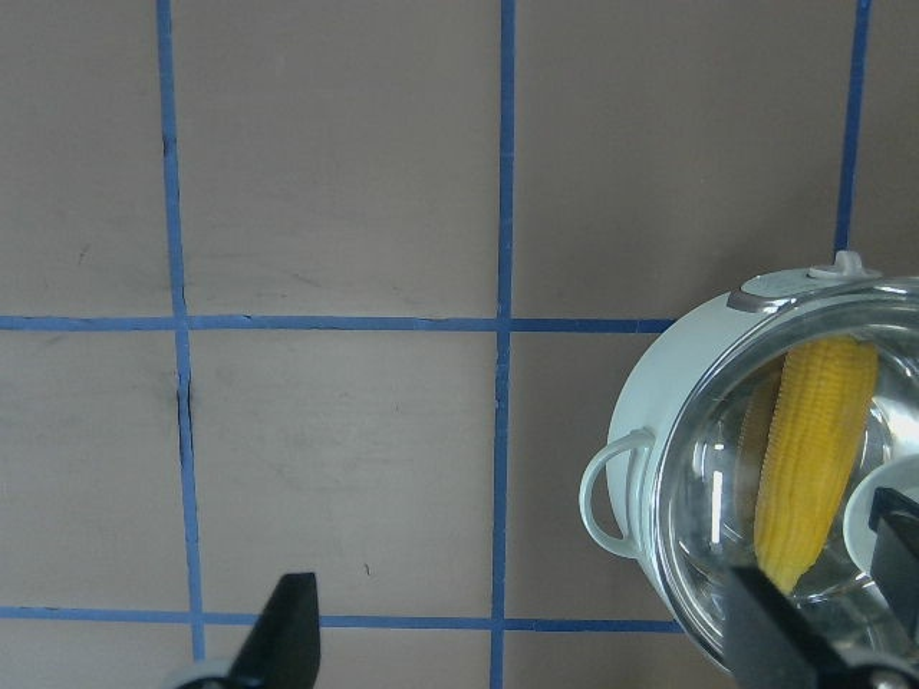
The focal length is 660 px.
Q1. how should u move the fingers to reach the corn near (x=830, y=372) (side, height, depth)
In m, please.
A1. right by 0.207, up by 0.017 and forward by 0.238

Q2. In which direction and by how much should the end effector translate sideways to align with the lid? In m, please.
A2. right by 0.160

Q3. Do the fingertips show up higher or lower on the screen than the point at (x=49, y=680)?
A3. higher

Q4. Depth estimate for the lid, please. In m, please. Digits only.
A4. 0.454

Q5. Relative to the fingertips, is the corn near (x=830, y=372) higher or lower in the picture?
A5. higher

